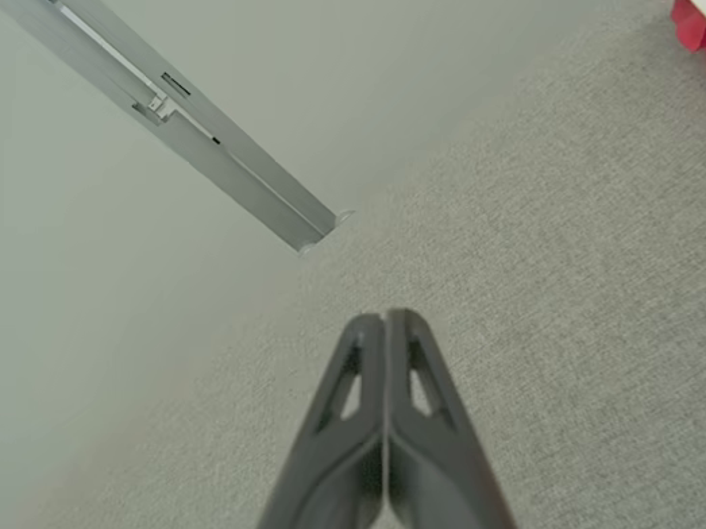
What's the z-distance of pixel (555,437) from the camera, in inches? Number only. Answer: 8.7
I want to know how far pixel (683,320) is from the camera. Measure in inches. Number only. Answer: 8.4
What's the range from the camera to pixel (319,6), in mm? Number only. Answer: 728
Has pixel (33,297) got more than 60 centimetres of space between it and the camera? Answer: yes
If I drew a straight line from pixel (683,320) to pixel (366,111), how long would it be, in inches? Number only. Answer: 24.4
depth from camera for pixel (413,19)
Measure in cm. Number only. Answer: 73.7
